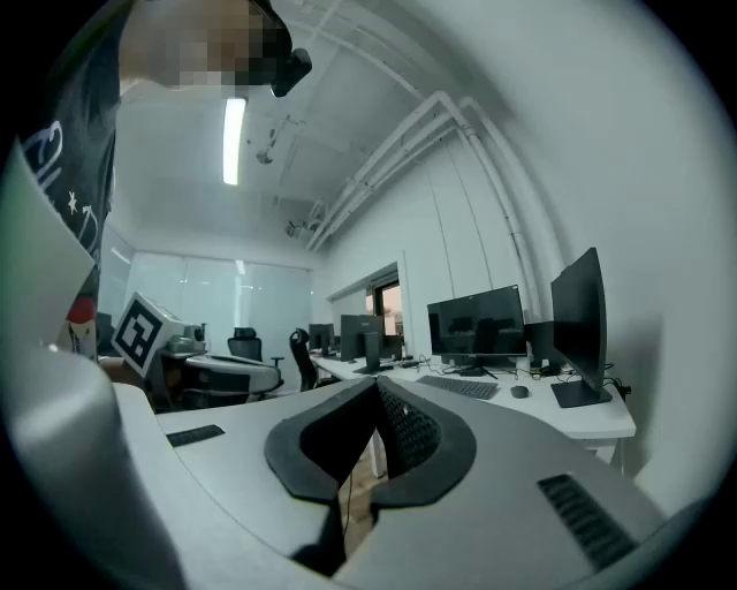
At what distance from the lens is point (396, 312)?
2.26 meters

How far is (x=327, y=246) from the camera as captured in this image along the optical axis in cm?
395.1

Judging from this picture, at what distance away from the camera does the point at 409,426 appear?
7.2cm

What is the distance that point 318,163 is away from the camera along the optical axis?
243.5 cm

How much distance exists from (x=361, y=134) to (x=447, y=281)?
2.33 metres

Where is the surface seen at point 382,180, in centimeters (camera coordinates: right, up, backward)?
(10.0, 138.7, -195.8)

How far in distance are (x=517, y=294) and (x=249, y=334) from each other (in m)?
3.10

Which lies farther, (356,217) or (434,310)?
(356,217)

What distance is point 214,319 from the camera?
2.43m

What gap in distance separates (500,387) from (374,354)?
905 millimetres

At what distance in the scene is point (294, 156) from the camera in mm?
2237

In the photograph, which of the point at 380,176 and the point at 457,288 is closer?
the point at 457,288

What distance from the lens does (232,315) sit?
2625 millimetres

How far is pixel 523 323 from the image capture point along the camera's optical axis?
706 millimetres

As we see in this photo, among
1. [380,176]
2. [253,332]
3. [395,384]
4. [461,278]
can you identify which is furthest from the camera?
[253,332]

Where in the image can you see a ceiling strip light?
(235, 140)

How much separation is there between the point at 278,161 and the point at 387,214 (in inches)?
84.14

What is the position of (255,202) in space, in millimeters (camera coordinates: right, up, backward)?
(-2659, 1977, -3164)
